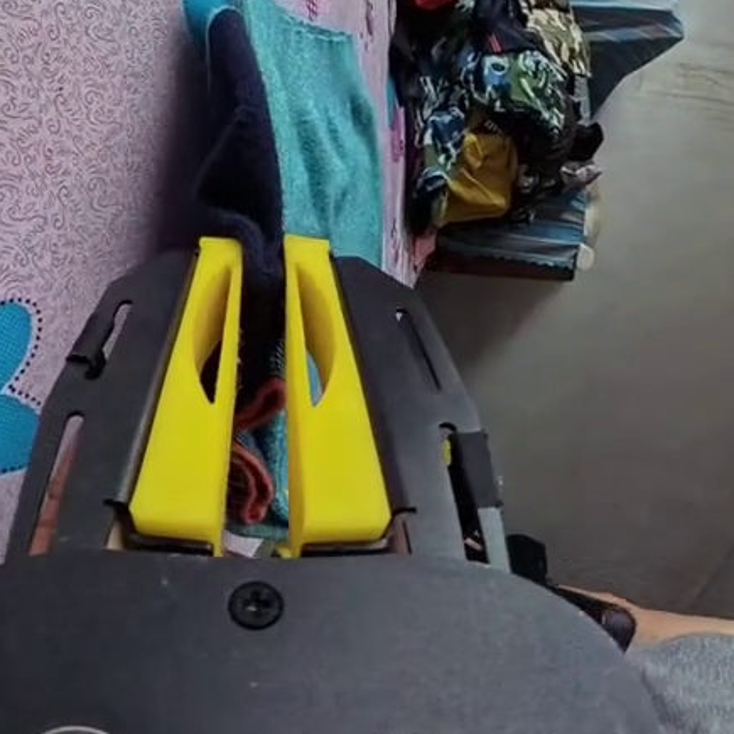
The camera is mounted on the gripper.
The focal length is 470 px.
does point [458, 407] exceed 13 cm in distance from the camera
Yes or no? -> no
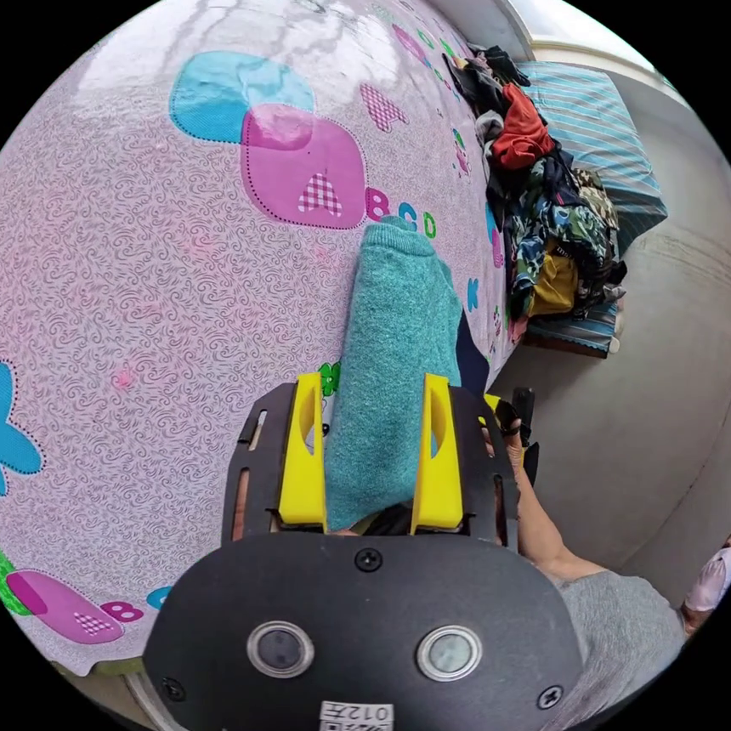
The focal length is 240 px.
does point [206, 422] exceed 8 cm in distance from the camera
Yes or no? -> yes
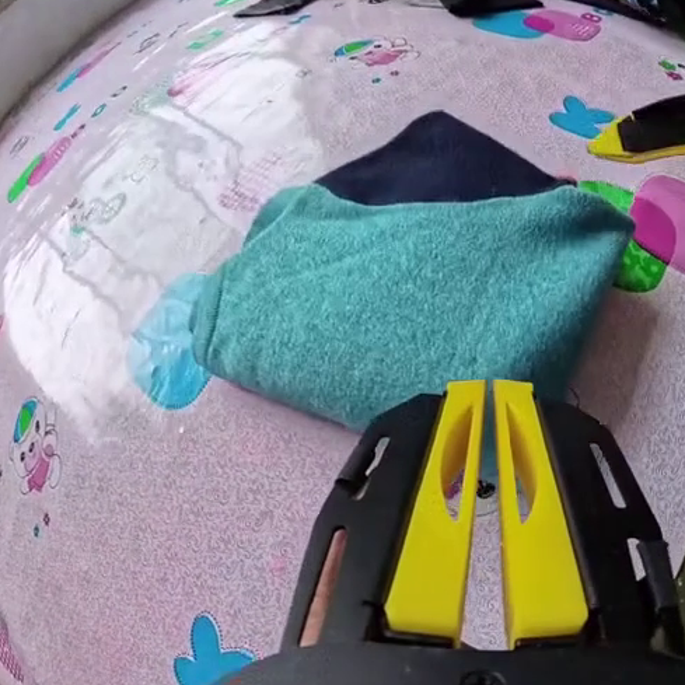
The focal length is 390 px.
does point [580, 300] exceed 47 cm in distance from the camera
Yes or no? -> no
